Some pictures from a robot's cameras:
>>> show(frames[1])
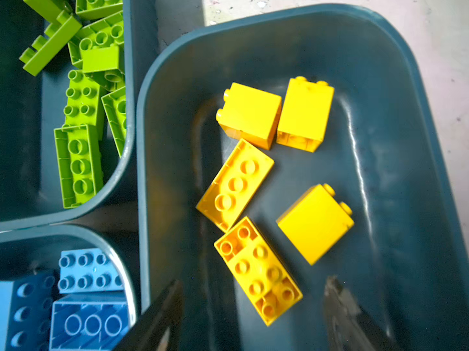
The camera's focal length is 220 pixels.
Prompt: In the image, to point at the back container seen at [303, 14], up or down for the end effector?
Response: up

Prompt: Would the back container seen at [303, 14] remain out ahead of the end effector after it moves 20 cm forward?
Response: Nope

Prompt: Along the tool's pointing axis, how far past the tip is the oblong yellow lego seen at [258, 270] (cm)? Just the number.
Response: 4.6

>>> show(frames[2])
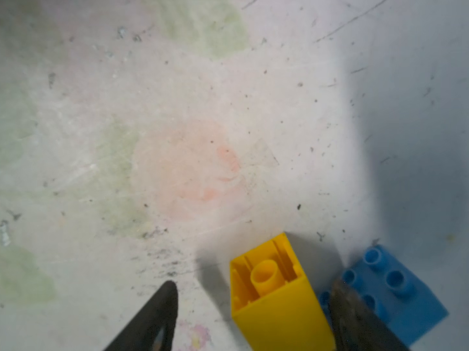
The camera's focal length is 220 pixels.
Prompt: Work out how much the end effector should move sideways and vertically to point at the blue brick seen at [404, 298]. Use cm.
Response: 6.8 right, then 0.2 down

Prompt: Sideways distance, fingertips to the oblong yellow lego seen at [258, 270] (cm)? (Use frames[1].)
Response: 0.8 right

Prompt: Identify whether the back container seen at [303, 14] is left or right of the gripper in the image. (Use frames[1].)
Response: right

